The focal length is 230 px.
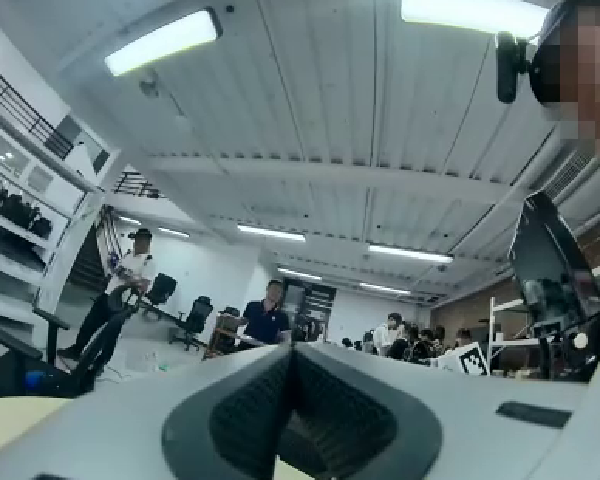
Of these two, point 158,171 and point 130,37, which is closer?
point 130,37

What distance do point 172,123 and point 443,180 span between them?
3032mm

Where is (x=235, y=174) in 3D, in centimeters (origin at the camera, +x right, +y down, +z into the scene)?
(-80.2, -82.5, 278.3)

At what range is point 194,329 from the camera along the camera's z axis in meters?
4.433

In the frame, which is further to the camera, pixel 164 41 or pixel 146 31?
pixel 146 31

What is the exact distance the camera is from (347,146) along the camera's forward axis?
2128 millimetres

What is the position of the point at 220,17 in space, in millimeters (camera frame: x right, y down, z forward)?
(-527, -1520, 1150)

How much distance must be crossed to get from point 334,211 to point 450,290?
3.668 metres

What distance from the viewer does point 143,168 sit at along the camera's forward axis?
3089 millimetres

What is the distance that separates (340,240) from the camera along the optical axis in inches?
163.97

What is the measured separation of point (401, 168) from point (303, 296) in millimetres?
3827

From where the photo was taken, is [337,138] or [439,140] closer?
[439,140]

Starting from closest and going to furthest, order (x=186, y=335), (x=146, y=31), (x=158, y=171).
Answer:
(x=146, y=31)
(x=158, y=171)
(x=186, y=335)

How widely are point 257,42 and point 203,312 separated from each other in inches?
187.16

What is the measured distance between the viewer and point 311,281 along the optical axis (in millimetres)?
5396

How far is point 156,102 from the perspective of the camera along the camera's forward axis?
2037mm

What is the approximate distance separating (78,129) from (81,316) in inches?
292.09

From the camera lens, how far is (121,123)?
2447 millimetres

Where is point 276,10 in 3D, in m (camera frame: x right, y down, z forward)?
(-0.129, -1.439, 1.076)

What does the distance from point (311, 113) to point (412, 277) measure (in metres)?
4.456

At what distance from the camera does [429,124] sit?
64.48 inches

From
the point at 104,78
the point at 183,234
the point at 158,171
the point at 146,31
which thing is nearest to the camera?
the point at 146,31

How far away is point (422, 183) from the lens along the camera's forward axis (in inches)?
84.57
